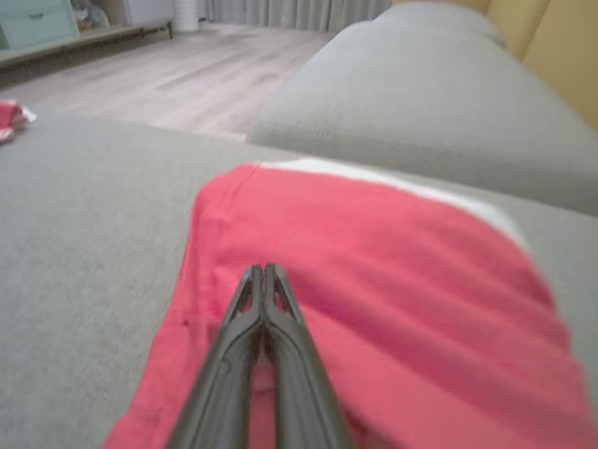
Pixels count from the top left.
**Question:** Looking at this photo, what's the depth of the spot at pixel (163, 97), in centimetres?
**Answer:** 151.1cm

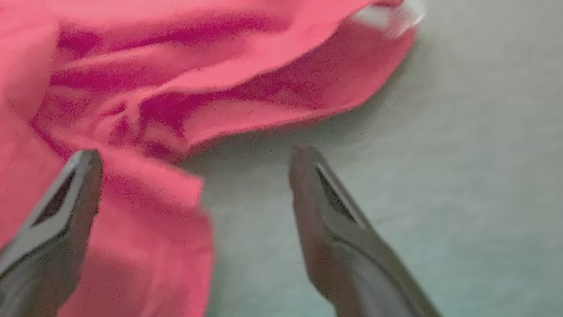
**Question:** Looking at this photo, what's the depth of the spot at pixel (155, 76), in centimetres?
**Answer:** 18.8cm

